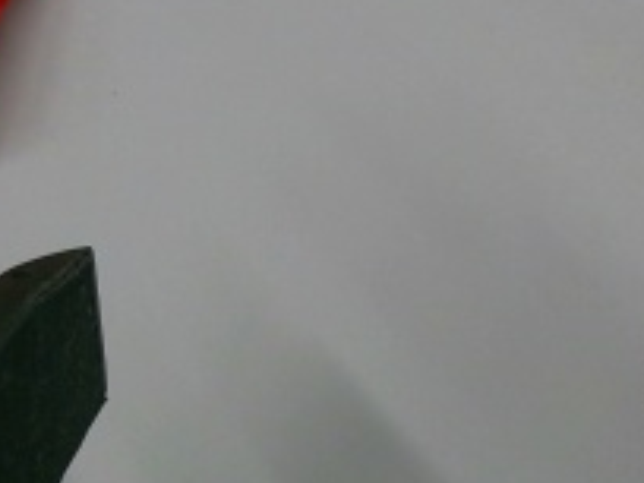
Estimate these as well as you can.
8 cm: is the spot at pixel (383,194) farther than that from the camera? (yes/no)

Yes

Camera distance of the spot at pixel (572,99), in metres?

It's roughly 0.224 m from the lens.

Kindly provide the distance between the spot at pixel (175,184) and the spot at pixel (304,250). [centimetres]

The distance is about 3.9 cm.

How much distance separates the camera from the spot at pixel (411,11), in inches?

About 9.4 in.

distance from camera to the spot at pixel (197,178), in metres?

Estimated at 0.185 m.

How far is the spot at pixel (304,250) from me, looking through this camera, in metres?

That's 0.177 m.

